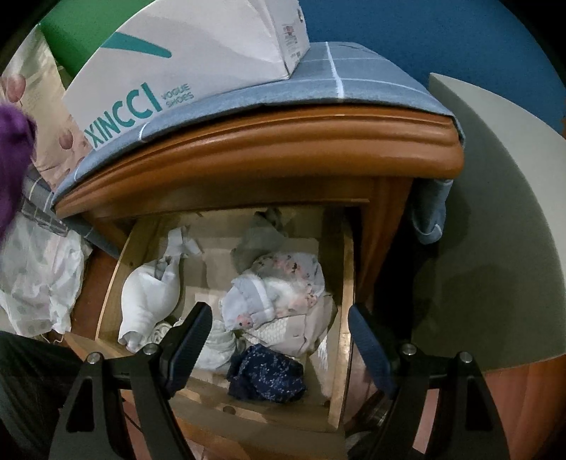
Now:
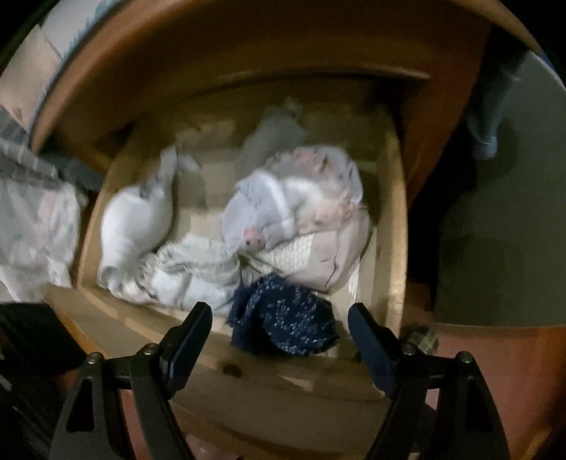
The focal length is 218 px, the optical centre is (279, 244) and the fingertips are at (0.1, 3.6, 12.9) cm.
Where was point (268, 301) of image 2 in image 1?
[254, 364]
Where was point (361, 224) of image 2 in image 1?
[325, 307]
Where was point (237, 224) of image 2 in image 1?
[233, 310]
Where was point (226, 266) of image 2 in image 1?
[225, 339]
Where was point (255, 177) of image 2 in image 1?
[245, 277]
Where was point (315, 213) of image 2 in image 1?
[287, 304]
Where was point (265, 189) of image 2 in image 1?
[252, 287]
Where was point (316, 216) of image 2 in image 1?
[289, 305]
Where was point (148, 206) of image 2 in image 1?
[162, 285]
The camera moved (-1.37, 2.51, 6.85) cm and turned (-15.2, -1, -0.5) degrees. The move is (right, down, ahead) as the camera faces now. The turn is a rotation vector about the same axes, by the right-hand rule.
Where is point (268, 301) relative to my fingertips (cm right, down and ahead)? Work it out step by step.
In image 1: (254, 364)
Lens distortion: too large to triangulate
Estimated depth: about 15.0 cm
Right of the camera: about -0.8 cm
Down from the camera: about 4.1 cm
From the fingertips = (right, down, depth) - fingertips = (-0.8, 4.1, 15.0) - (0.1, 3.6, 12.9) = (-0.9, 0.5, 2.1) cm
Between the fingers? no
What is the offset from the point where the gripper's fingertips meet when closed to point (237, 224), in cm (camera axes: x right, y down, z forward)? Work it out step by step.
In image 1: (233, 310)
Lens distortion: too large to triangulate
Estimated depth: about 16.3 cm
Right of the camera = (x - centre x) * depth / focal length = (237 - 279) * 16.3 / 218 = -3.1 cm
Down from the camera = (y - centre y) * depth / focal length = (224 - 244) * 16.3 / 218 = -1.5 cm
From the fingertips = (right, down, depth) - fingertips = (-3.1, -1.5, 16.3) - (0.1, 3.6, 12.9) = (-3.2, -5.1, 3.4) cm
Between the fingers? no
